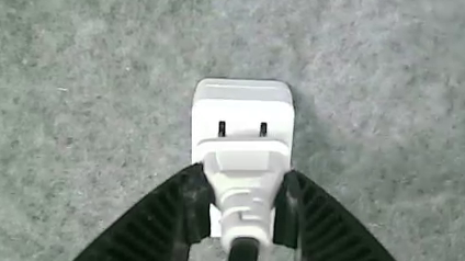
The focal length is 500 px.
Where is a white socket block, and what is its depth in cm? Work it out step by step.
Location: (241, 116)
Opposite edges: (203, 163), (290, 163)
Apparent span = 290 − 203 = 87 px
Physical span ≈ 2.4 cm
Depth = focal length × physical span / apparent span = 500 × 2.4 / 87 = 13.8 cm
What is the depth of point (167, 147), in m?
0.176
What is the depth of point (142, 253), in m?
0.097
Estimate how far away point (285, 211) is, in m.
0.120
